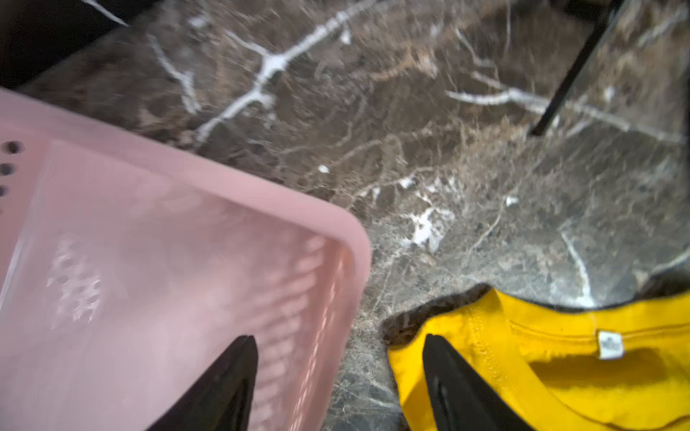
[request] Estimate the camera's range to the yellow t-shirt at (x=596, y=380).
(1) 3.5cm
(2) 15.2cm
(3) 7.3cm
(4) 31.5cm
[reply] (2)
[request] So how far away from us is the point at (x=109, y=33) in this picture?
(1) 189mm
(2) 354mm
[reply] (1)
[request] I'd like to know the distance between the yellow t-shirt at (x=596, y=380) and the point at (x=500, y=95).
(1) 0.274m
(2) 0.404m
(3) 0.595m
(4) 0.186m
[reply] (4)
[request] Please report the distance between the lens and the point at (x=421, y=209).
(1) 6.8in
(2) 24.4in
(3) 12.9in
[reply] (1)
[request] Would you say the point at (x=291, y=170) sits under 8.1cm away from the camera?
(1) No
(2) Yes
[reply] (1)
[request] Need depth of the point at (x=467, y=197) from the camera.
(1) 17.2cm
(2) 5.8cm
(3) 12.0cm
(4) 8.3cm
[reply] (1)
